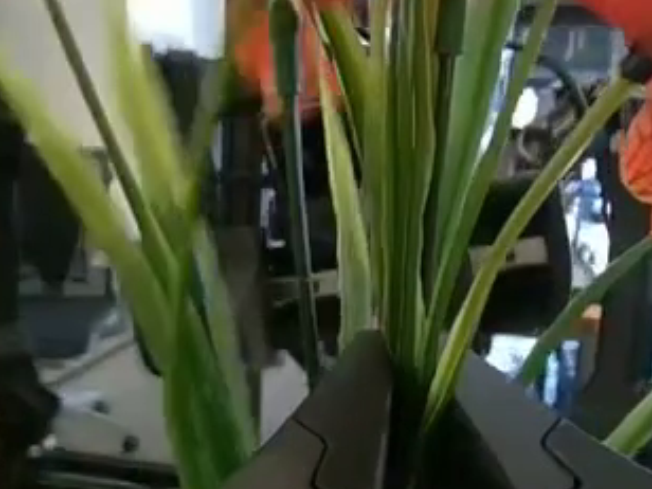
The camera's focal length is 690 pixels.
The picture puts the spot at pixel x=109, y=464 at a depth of 76.9 cm.
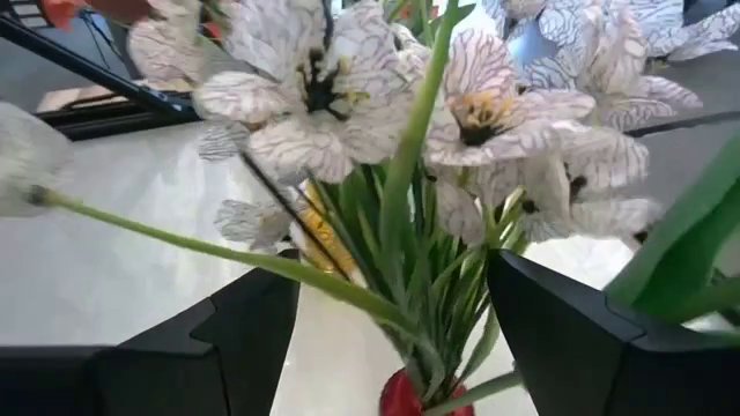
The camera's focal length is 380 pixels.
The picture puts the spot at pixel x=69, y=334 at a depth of 34.3 cm.
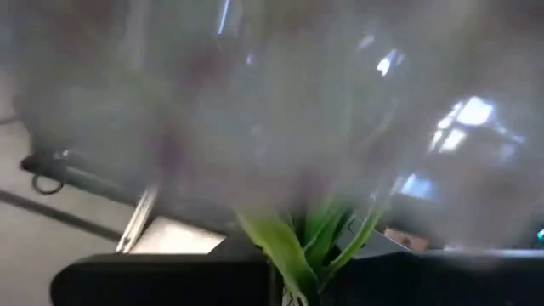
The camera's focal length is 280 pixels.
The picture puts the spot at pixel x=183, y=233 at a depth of 53.3 cm.
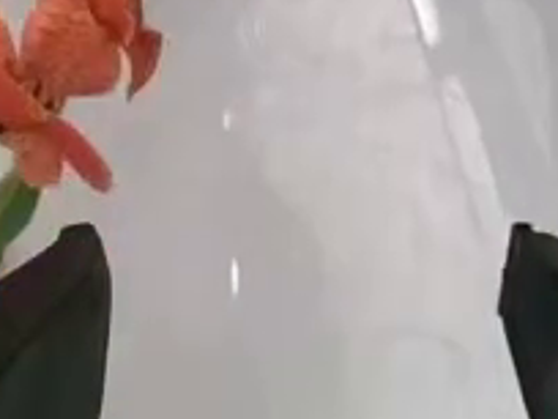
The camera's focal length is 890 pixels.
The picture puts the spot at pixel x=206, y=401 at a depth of 40.5 cm.
